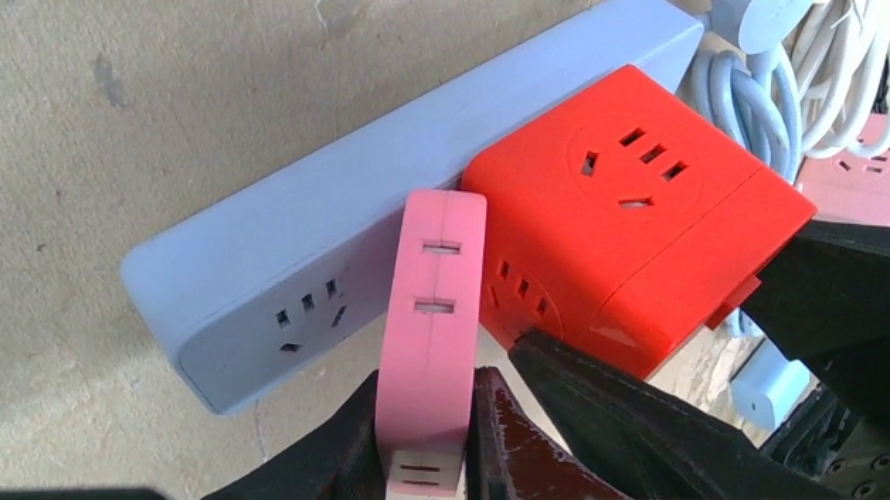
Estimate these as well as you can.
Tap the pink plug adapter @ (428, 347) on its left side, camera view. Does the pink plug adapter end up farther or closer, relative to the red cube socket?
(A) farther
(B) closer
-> B
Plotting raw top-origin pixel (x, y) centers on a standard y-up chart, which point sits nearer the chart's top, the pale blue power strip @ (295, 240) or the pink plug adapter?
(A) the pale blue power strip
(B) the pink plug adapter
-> B
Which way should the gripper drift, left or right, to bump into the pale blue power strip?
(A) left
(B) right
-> A
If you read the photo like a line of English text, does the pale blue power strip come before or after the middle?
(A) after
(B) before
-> B
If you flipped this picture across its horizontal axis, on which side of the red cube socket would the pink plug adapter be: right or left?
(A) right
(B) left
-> B
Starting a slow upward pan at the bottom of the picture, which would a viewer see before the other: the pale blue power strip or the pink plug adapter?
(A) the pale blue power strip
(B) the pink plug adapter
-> B
